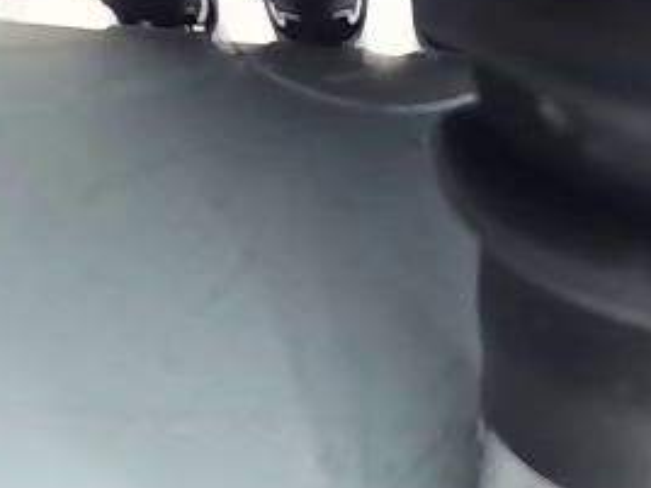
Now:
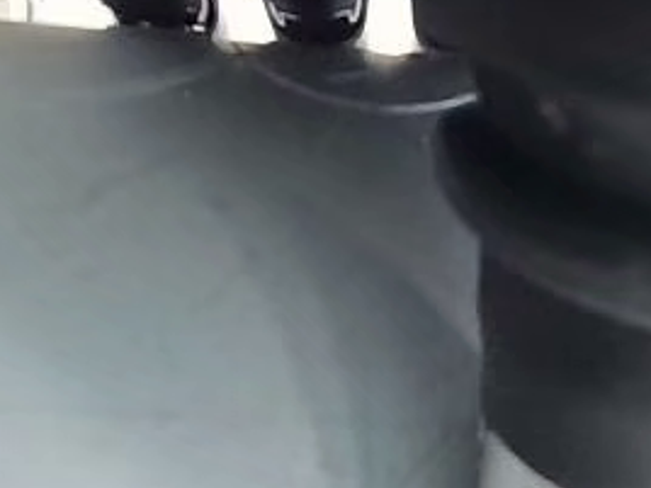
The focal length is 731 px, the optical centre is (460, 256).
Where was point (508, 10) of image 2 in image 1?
on the gripper
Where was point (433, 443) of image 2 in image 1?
moved
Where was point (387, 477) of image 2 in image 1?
moved
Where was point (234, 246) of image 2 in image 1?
moved
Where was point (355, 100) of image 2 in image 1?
on the gripper
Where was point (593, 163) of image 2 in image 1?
on the gripper
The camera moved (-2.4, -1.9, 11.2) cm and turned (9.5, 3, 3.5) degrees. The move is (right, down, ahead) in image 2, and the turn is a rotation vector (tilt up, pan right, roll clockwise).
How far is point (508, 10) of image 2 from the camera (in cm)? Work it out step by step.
Same point in image 1: it moves with the camera, so can't triangulate
Depth by eye ≈ 5.2 cm
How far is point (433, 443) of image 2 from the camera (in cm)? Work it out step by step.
Same point in image 1: it moved, so can't triangulate
Depth by eye ≈ 8.2 cm
